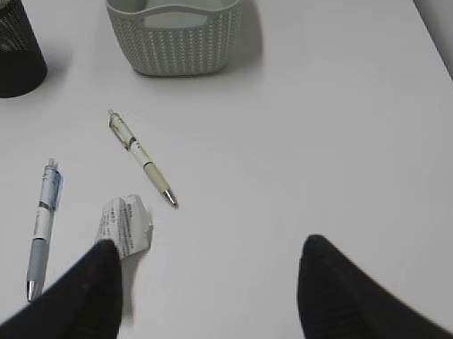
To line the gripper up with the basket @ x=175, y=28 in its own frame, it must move 28 millimetres up.
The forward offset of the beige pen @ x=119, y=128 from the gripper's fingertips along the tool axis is 342 millimetres.
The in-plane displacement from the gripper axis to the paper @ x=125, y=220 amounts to 67 millimetres left and 107 millimetres down.
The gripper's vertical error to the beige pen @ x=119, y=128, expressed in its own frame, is 67 millimetres down.
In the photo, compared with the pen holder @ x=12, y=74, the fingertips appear lower.
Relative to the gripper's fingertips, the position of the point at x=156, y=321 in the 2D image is lower.
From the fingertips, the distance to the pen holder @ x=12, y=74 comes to 443 millimetres.
